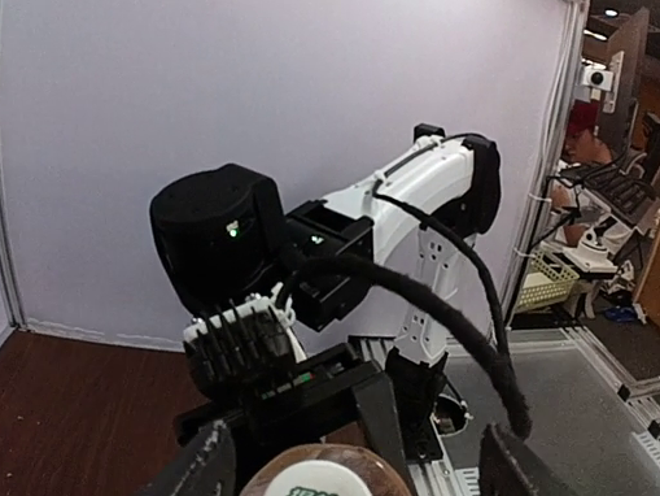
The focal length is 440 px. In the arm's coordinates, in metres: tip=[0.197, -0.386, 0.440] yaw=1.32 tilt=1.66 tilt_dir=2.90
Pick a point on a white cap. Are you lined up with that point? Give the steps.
White cap: pixel (324, 487)
Going straight down, the gripper lands at: (353, 470)
Offset right in the image ≈ -0.007 m
Offset up in the image ≈ -0.005 m
Image right, in the arm's axes = (cos(yaw), sin(yaw)) = (cos(1.32), sin(1.32)) = (0.248, 0.969)
Image up, in the arm's axes = (-sin(yaw), cos(yaw)) = (-0.969, 0.248)
Move = offset right × image right + offset up × image up = -0.007 × (0.248, 0.969) + (-0.005) × (-0.969, 0.248) = (0.003, -0.008) m
New position = tip + move = (0.197, -0.386) + (0.003, -0.008) = (0.200, -0.394) m
Distance to move = √(0.003² + (-0.008)²) = 0.009 m
Lined up (within 0.02 m)? 0.009 < 0.02, so yes
